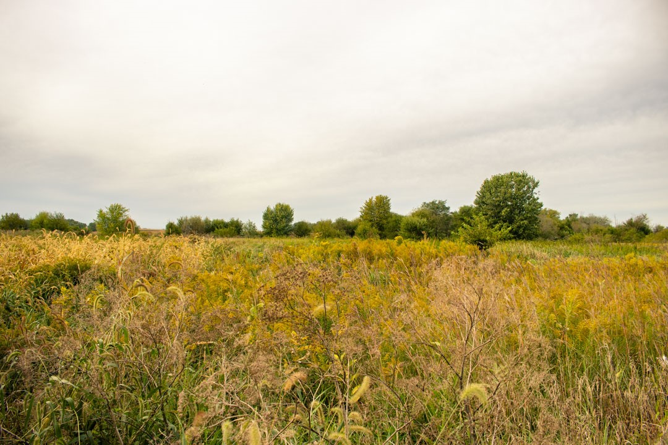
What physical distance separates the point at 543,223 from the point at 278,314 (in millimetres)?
41893

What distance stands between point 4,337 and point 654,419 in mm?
4646

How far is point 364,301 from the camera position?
3326mm

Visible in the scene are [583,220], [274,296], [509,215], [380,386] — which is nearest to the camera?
[274,296]

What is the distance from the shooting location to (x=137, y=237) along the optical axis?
8.61 m

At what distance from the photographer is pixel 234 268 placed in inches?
188

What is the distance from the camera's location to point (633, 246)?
42.9 ft

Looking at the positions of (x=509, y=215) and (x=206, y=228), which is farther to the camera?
(x=206, y=228)

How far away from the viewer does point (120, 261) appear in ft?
16.2

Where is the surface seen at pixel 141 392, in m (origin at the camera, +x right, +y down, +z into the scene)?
(-1.16, 1.03, 1.97)

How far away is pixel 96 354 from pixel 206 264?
5.31m

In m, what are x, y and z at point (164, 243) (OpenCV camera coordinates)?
(-4.31, 0.54, 8.34)

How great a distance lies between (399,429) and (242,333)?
6.60 ft

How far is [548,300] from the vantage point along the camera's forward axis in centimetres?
346

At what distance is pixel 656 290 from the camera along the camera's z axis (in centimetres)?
399

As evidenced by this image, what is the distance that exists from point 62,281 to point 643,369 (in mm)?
6923

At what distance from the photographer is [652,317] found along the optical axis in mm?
3176

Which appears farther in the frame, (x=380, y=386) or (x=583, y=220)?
(x=583, y=220)

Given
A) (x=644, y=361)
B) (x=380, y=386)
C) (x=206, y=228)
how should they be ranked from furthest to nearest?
(x=206, y=228) → (x=644, y=361) → (x=380, y=386)

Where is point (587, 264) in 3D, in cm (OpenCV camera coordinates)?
(483, 81, 623)

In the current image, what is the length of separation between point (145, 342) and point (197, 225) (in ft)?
119

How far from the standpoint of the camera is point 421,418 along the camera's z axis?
2.13 metres
